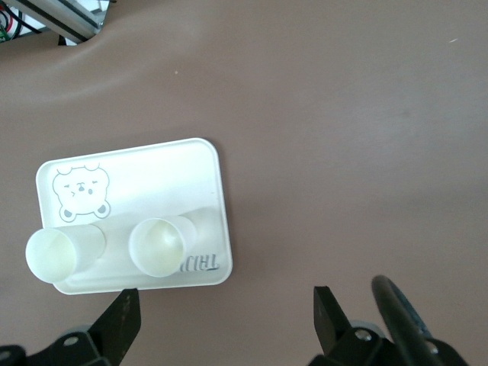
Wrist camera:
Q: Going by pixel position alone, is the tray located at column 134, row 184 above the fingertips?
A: Yes.
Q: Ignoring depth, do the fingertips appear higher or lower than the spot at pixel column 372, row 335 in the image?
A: The fingertips are higher in the image.
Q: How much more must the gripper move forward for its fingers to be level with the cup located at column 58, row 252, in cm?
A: Roughly 24.3 cm ahead of the tips.
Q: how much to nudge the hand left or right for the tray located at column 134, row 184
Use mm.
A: From here, 161 mm to the left.
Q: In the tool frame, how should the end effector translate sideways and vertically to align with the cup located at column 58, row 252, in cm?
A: Move 25.0 cm to the left and 6.4 cm down.
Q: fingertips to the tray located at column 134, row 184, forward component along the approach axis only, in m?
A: Something like 0.305 m.
